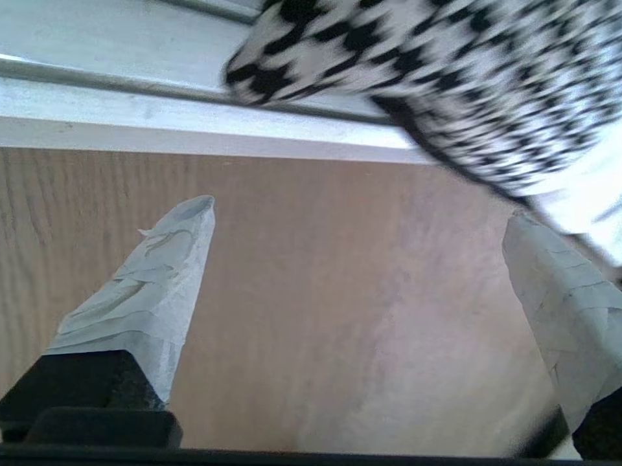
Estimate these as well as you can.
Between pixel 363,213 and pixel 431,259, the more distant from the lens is pixel 431,259.
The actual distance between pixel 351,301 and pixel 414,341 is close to 23 cm.
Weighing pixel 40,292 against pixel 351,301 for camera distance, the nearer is pixel 40,292.
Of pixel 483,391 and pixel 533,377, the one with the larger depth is pixel 533,377.
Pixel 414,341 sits 71 cm from the camera.
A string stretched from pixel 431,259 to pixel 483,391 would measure 66 cm.
